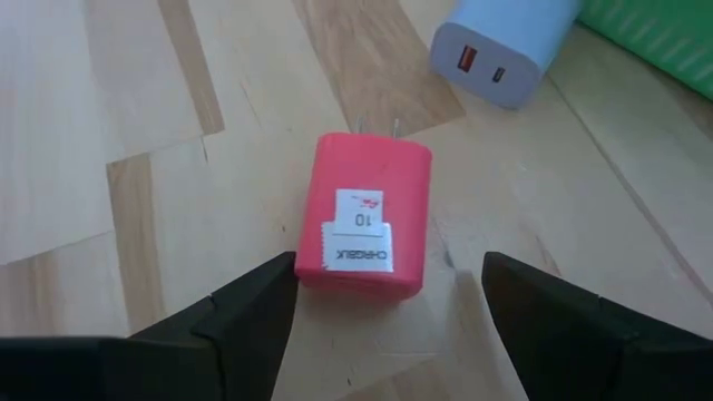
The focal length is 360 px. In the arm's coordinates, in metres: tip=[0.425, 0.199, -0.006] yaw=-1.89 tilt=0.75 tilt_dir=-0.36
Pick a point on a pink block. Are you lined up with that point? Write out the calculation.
Pink block: pixel (365, 212)
Where the gripper would land if lowered straight down: (392, 264)
Gap right in the picture: about -0.009 m
Gap up in the picture: about 0.008 m
Picture right, in the arm's axes = (cos(yaw), sin(yaw)) = (cos(-1.89), sin(-1.89)) = (-0.314, -0.949)
Picture up, in the arm's axes = (-sin(yaw), cos(yaw)) = (0.949, -0.314)
Move = gap right * picture right + gap up * picture up = -0.009 * (-0.314, -0.949) + 0.008 * (0.949, -0.314) = (0.010, 0.006) m
New position = tip + move = (0.425, 0.199) + (0.010, 0.006) = (0.435, 0.205) m
Distance to move = sqrt(0.010^2 + 0.006^2) = 0.012 m
Lined up (within 0.02 m)? 0.012 < 0.02, so yes
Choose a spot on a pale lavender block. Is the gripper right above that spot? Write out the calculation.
Pale lavender block: pixel (507, 50)
Where the gripper would land if lowered straight down: (392, 264)
Gap right in the picture: about 0.041 m
Gap up in the picture: about 0.071 m
Picture right, in the arm's axes = (cos(yaw), sin(yaw)) = (cos(-1.89), sin(-1.89)) = (-0.314, -0.949)
Picture up, in the arm's axes = (-sin(yaw), cos(yaw)) = (0.949, -0.314)
Move = gap right * picture right + gap up * picture up = 0.041 * (-0.314, -0.949) + 0.071 * (0.949, -0.314) = (0.055, -0.061) m
New position = tip + move = (0.425, 0.199) + (0.055, -0.061) = (0.480, 0.138) m
Distance to move = sqrt(0.055^2 + (-0.061)^2) = 0.082 m
Lined up (within 0.02 m)? 0.082 >= 0.02, so no
